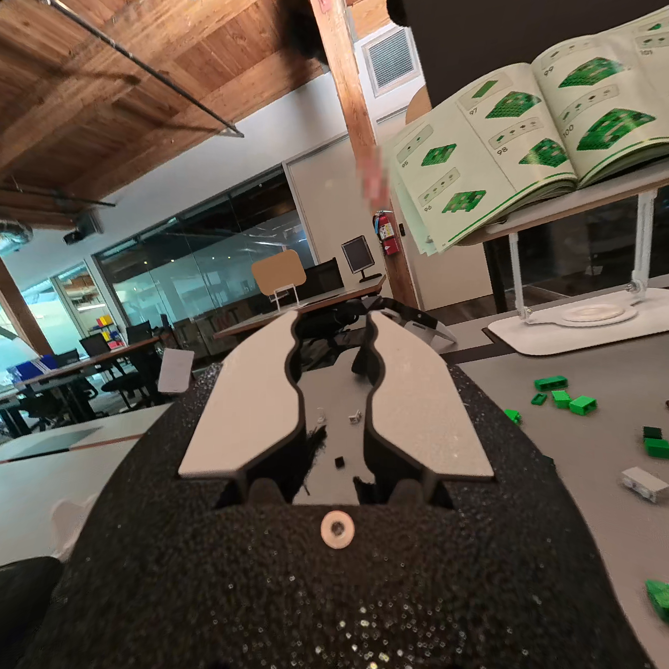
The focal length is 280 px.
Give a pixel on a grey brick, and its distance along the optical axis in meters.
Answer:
(642, 484), 0.156 meters

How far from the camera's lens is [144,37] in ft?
7.706

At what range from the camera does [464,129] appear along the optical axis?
34.7cm

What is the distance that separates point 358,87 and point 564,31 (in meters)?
2.393

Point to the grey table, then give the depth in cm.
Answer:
(575, 456), 19.5 cm

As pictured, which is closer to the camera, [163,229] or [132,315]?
[163,229]

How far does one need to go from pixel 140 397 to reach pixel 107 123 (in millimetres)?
3374

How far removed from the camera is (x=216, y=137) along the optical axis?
12.190ft

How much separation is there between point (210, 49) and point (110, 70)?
1.008m

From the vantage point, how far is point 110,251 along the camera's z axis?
468.2cm

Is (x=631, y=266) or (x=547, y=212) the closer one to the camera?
(x=547, y=212)

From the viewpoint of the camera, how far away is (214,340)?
495.7 centimetres

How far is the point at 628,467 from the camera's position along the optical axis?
0.177m

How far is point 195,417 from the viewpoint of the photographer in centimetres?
7.5

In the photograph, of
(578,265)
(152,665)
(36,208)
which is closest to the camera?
(152,665)

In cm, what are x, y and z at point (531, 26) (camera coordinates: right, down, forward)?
(24.3, -38.0, 34.7)

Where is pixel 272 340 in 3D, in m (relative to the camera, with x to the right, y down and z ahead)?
(-0.023, 0.002, 0.104)

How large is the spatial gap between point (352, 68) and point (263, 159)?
1.882m

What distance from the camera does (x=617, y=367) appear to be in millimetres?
273
